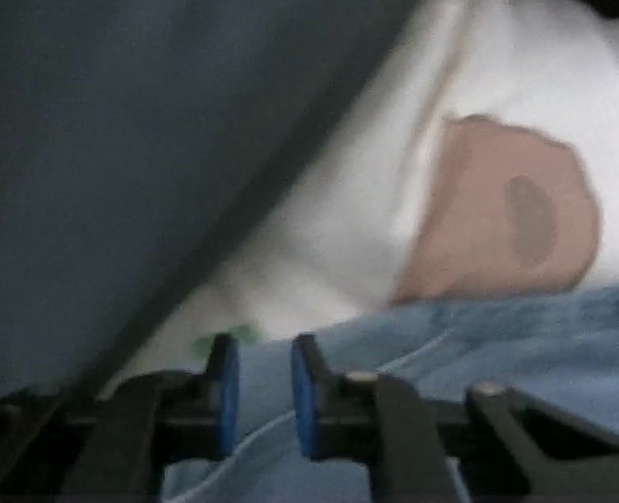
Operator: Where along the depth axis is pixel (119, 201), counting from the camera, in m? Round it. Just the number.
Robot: 0.18
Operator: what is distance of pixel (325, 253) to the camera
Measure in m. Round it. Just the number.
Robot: 0.23
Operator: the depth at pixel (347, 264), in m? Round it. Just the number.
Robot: 0.23
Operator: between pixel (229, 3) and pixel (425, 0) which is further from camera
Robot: pixel (425, 0)
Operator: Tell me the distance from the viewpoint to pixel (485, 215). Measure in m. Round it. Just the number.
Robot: 0.23
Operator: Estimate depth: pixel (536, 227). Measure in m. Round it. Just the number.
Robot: 0.23
